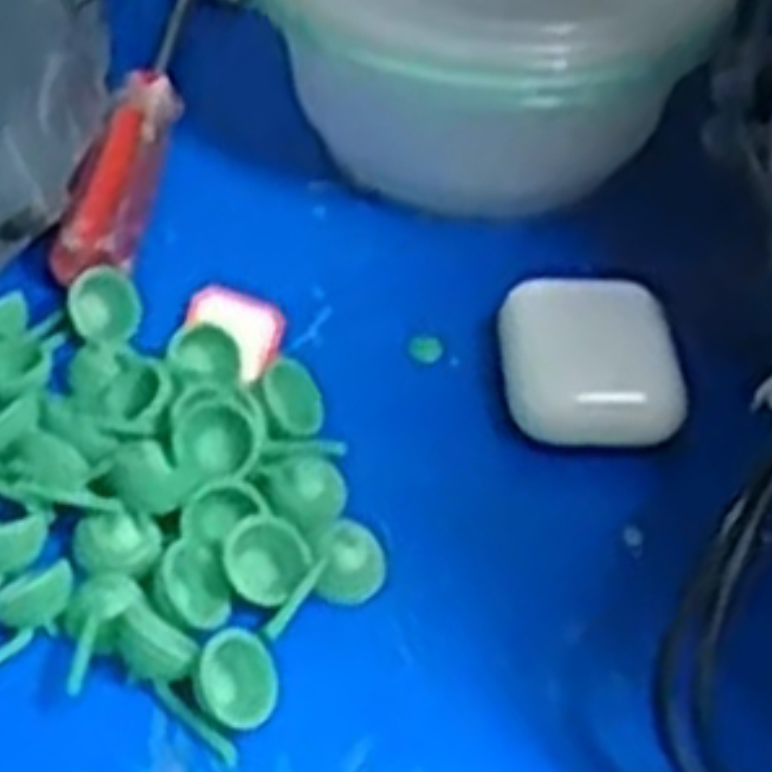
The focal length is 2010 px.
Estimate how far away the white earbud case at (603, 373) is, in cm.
49.3
